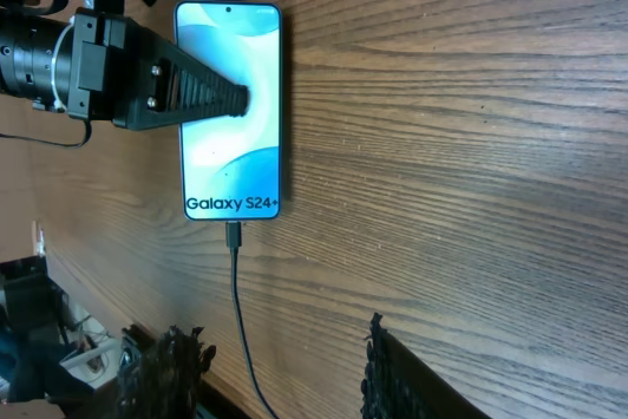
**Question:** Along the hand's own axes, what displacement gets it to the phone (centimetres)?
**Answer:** left 4.2, up 7.3 and forward 22.1

